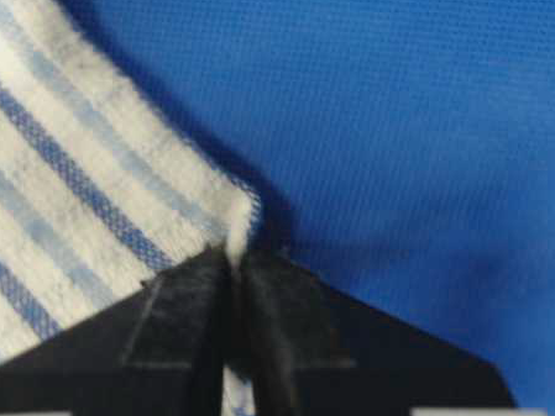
<question>What's the distance from my viewpoint to pixel (247, 52), in millimeters? Tell me briefly.</question>
<answer>It's roughly 136 mm from the lens.</answer>
<question>From the camera, how far is pixel (126, 405), in millimeters? Tell me briefly.</question>
<answer>It's 78 mm away.</answer>
<question>Tell me the distance between pixel (126, 405) and pixel (343, 101). [millimeters] Tell me briefly.</question>
<answer>Best guess: 75 mm.</answer>
<question>What depth does the camera see pixel (343, 101) at, in millimeters? Tell me briefly.</question>
<answer>137 mm, roughly.</answer>
<question>Compute the depth difference, pixel (387, 79) minus pixel (318, 404). [millimeters] Tell me briefly.</question>
<answer>By about 56 mm.</answer>
